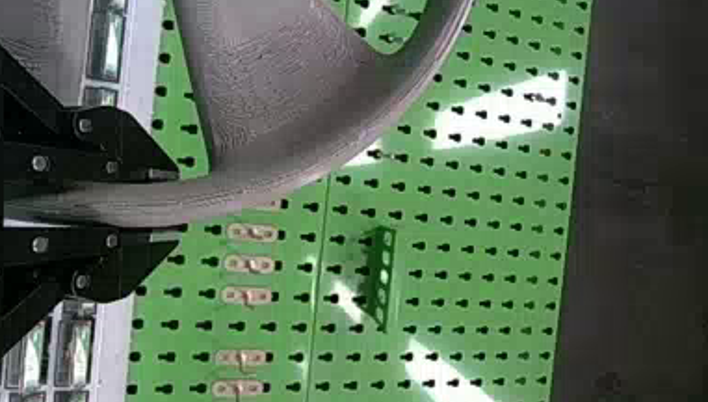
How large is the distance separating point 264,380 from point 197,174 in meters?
0.347

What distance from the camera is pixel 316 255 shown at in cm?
66.0

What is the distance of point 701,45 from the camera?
97.9 centimetres

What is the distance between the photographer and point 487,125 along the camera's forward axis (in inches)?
29.44

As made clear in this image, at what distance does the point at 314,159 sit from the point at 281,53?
4.3 cm

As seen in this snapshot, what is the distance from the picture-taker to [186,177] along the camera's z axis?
60.2 centimetres

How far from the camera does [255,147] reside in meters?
0.141

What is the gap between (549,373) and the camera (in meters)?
0.798

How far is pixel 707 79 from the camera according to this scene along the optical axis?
98.9 centimetres

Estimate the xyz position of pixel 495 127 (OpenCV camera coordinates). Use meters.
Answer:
(0.261, -0.136, 0.753)

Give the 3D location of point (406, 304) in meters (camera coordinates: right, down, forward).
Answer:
(0.091, 0.182, 0.708)

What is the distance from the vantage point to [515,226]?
0.776 meters

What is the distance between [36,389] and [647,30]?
127.9cm

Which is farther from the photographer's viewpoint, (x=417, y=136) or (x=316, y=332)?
(x=417, y=136)

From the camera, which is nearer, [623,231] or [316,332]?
[316,332]

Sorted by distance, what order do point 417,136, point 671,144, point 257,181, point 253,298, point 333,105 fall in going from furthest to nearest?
point 671,144 > point 417,136 > point 253,298 > point 333,105 > point 257,181

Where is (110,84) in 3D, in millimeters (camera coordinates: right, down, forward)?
(-270, -129, 433)

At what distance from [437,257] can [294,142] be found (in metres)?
0.618

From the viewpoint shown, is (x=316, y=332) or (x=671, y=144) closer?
(x=316, y=332)

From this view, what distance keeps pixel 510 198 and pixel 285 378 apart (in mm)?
516

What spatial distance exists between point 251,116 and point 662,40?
1.148m

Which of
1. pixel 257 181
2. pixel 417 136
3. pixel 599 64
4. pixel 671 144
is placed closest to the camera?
pixel 257 181

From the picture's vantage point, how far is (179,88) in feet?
1.946
